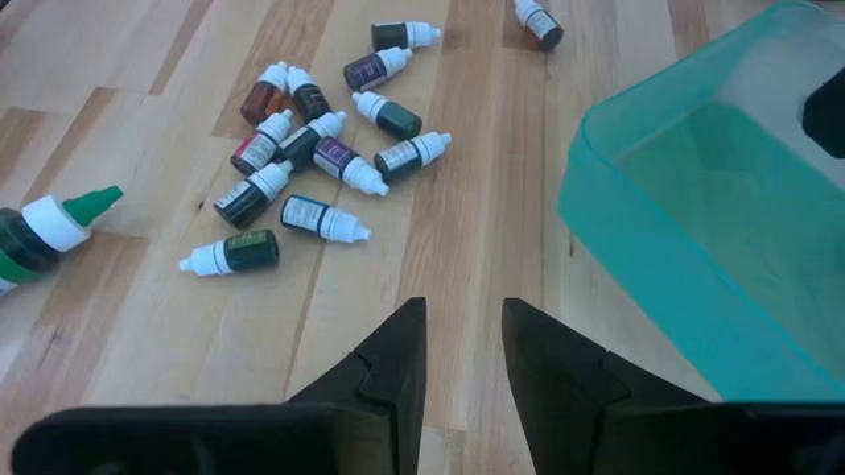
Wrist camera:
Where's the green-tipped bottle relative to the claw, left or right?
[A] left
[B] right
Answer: [A]
